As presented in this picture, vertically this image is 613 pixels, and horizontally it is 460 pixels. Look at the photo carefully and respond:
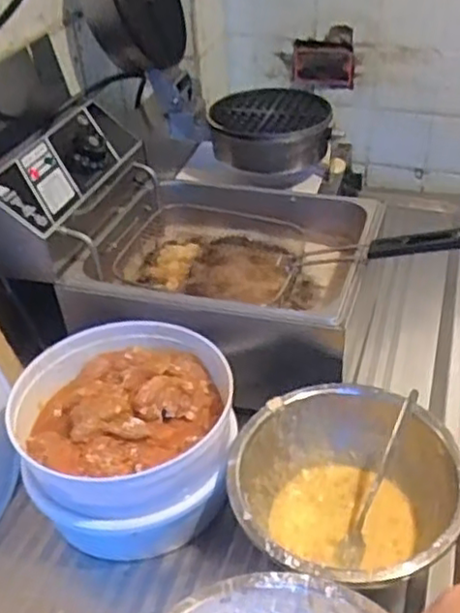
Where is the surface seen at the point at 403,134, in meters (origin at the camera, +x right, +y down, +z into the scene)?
(0.325, -0.323, 1.257)

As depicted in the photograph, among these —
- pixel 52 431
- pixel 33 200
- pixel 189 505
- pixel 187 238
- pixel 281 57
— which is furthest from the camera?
pixel 281 57

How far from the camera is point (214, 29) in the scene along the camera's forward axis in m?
1.162

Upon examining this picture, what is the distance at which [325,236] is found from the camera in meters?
0.897

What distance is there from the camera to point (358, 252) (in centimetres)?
75.8

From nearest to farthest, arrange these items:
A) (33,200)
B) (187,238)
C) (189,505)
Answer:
(189,505)
(33,200)
(187,238)

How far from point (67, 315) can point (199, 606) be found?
1.236 feet

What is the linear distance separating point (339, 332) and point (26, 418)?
1.077 ft

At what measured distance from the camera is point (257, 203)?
886mm

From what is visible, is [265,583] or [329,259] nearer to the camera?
[265,583]

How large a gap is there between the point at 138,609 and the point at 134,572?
3.7 centimetres

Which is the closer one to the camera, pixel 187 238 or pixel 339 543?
pixel 339 543

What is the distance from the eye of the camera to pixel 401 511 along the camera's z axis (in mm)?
670

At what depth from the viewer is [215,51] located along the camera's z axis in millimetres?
1178

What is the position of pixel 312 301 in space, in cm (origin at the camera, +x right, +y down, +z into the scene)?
(10.1, -0.6, 82.2)

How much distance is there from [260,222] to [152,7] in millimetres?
330

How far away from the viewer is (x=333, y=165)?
3.452 ft

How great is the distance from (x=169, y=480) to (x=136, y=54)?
60.1 centimetres

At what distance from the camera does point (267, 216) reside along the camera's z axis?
0.887 m

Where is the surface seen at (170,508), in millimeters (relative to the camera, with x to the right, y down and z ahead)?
(-53, 181, 601)

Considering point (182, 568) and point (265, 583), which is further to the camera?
point (182, 568)

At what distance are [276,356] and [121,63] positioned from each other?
0.481 m

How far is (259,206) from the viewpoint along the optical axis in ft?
2.898
